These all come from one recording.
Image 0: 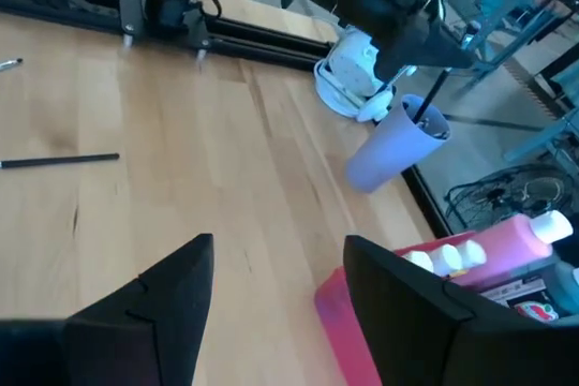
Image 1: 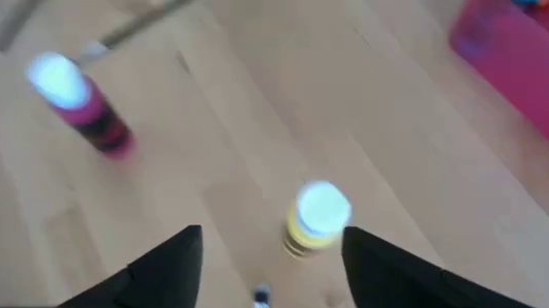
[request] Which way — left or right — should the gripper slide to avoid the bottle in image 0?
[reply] Left
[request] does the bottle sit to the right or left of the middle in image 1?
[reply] Left
